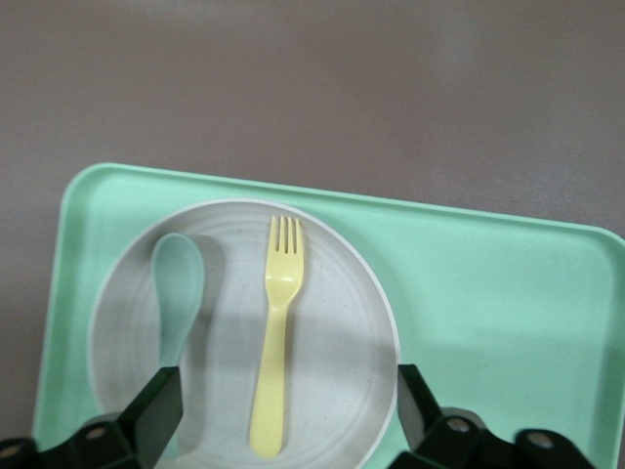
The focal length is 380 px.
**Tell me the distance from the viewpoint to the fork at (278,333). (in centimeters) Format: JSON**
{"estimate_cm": 24}

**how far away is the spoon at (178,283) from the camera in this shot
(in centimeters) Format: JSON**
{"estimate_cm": 25}

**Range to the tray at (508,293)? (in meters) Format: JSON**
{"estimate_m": 0.24}

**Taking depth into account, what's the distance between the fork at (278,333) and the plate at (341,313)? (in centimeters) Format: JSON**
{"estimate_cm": 4}

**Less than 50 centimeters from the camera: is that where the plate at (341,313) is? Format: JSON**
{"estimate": true}

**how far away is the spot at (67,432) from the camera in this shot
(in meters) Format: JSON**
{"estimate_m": 0.26}

